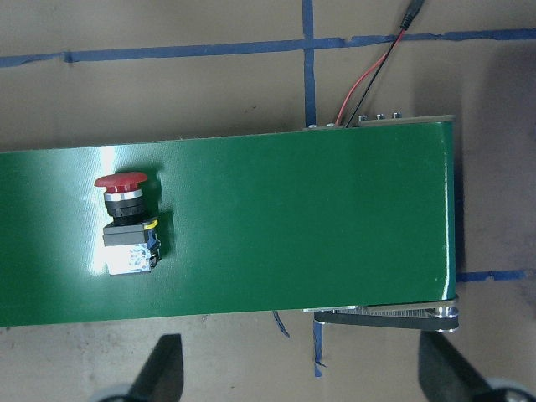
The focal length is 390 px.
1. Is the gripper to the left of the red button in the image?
no
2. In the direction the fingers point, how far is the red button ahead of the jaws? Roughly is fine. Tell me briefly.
That'd be 15 centimeters.
